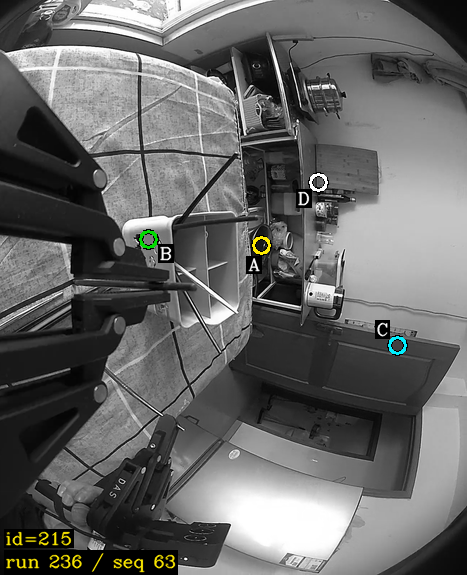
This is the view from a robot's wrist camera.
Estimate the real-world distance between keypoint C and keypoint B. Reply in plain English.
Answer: My estimate is 1.57 m.
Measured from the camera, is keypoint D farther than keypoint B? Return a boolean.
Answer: true
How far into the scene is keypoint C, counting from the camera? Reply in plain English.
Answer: Approximately 1.07 m.
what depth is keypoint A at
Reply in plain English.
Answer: That's 1.38 m.
